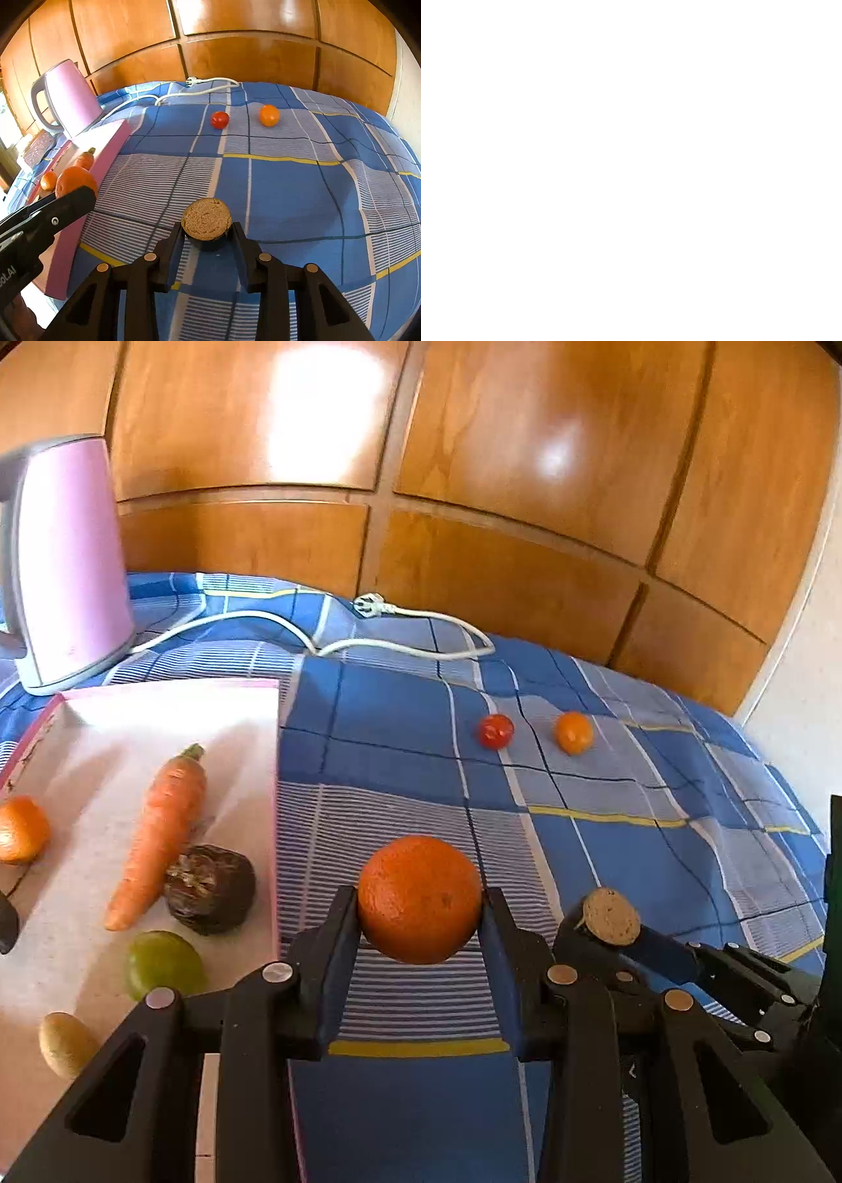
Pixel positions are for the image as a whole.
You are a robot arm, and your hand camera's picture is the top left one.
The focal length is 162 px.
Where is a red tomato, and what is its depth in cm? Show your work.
Location: (219, 119)
Endpoints: (209, 120), (229, 120)
Size in pixels = 229 - 209 = 20 px
True size ~ 2.8 cm
Depth = focal length * true size / size in pixels = 162 * 2.8 / 20 = 22.7 cm
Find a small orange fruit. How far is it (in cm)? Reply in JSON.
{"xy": [269, 115], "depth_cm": 21.4}
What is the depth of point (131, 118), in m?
0.298
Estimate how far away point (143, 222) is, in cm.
14.5
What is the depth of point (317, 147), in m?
0.185
